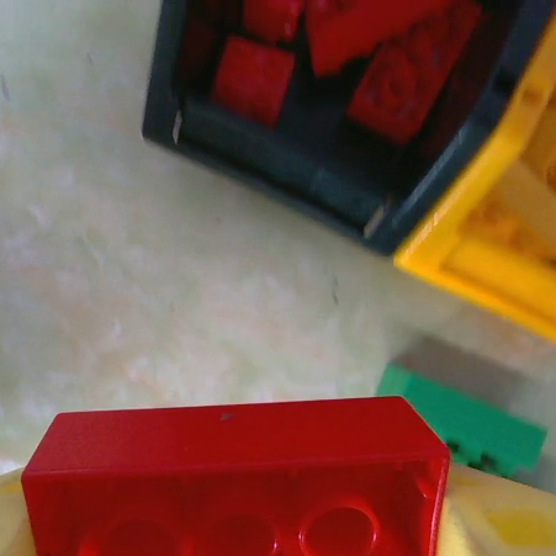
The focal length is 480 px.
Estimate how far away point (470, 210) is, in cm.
17.7
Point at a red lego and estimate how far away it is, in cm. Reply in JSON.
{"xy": [314, 496], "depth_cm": 7.3}
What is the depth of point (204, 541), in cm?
7.3
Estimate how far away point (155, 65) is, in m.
0.181
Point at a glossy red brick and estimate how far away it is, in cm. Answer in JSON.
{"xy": [254, 73], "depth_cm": 21.3}
